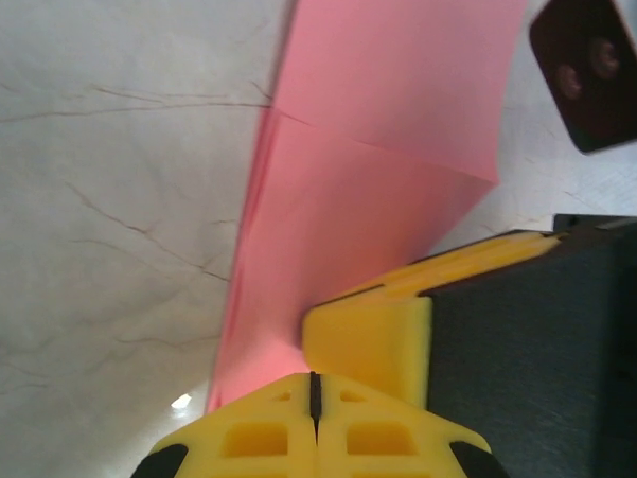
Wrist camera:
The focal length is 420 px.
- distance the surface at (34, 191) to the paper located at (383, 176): 8.6 cm
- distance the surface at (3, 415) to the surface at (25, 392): 0.5 cm
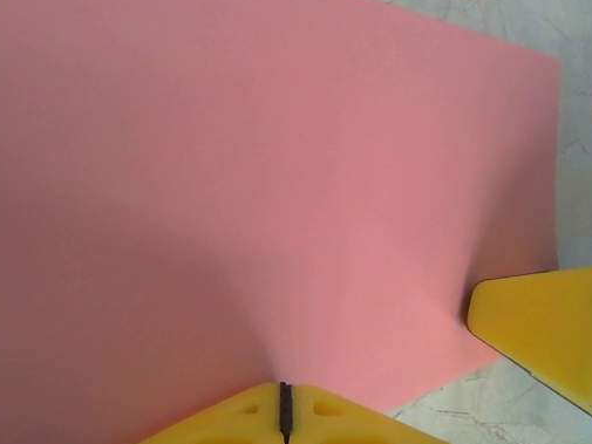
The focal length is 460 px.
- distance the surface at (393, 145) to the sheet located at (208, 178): 5.0 cm
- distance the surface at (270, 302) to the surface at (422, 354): 5.5 cm
